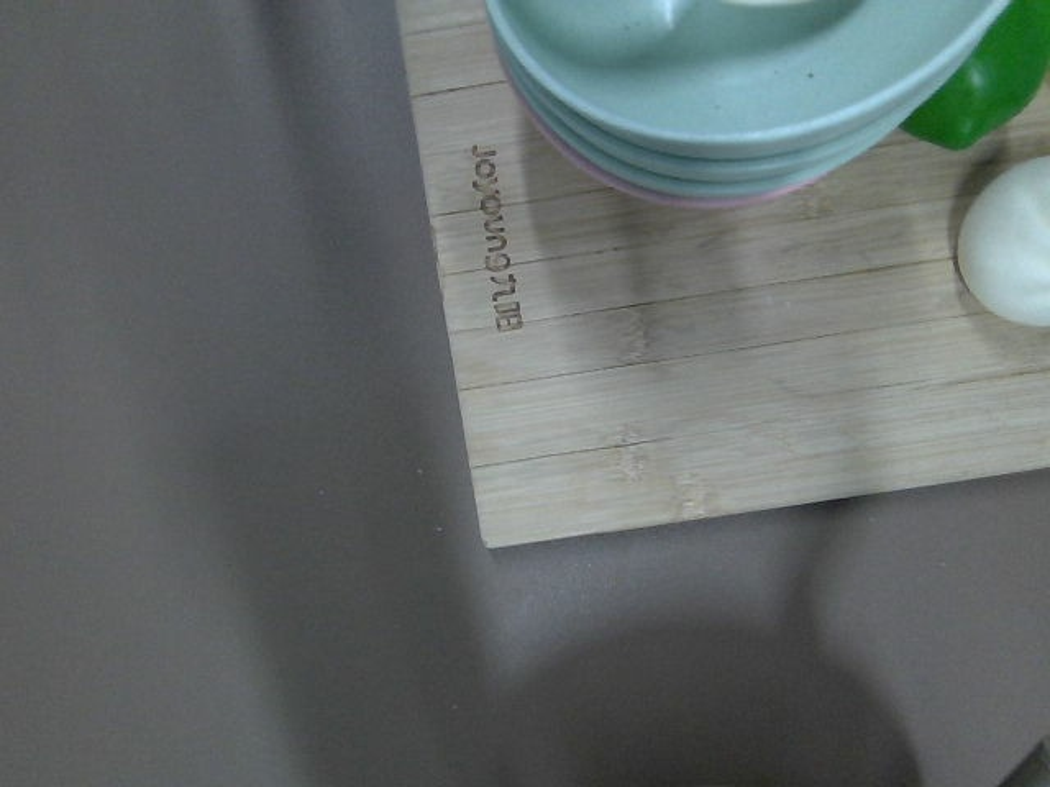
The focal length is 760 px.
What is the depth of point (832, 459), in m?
0.295
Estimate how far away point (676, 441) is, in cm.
29.6
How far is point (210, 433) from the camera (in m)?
0.316
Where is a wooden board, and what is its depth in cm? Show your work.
Pixel: (789, 351)
Opposite edges: (441, 274), (966, 204)
Size in the image = √((966 - 441)² + (274 - 204)²) = 530 px
True size ≈ 20.1 cm
Depth = focal length × true size / size in the image = 760 × 20.1 / 530 = 28.8 cm
